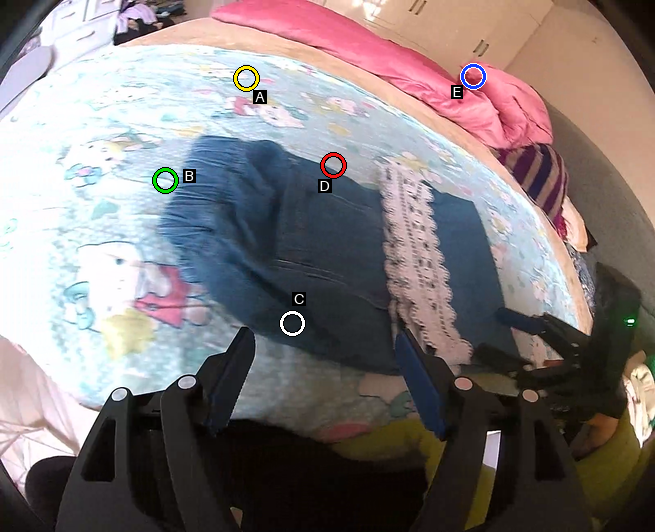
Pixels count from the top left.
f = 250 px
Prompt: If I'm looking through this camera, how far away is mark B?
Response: 0.17m

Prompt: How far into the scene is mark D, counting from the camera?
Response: 0.28m

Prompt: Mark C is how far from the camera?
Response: 0.14m

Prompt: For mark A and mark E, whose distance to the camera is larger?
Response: mark E

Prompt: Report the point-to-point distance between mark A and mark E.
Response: 0.90m

